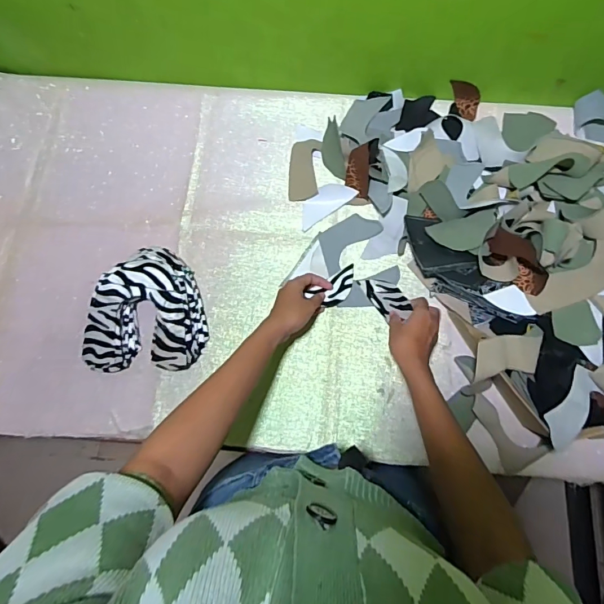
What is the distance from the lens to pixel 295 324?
0.59m

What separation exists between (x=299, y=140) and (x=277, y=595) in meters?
0.64

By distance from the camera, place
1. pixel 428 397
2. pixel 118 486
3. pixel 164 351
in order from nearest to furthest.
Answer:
pixel 118 486
pixel 428 397
pixel 164 351

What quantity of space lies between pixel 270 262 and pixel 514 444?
455 millimetres

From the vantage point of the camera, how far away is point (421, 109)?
0.70 metres

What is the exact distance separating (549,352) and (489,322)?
82 millimetres

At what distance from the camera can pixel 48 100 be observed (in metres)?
0.77

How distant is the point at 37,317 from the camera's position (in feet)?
2.40

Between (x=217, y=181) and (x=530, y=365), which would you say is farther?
(x=217, y=181)

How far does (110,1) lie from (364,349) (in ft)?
2.13

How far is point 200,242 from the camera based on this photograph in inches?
28.06

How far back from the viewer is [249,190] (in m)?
0.72

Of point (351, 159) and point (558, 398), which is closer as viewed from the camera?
point (558, 398)

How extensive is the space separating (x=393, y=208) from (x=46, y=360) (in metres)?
0.59

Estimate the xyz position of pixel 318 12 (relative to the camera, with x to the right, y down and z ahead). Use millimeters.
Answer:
(23, -429, 555)

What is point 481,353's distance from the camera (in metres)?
0.55

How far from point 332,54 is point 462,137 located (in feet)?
0.86

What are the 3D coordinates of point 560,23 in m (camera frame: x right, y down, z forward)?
(0.369, -0.396, 0.511)

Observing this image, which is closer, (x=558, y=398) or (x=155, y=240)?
(x=558, y=398)

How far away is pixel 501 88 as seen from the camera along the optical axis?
66.0 cm

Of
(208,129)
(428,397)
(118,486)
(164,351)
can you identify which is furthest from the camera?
(208,129)

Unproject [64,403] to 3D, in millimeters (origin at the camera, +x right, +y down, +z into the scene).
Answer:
(-344, 136, 684)

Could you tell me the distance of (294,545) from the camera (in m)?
0.29
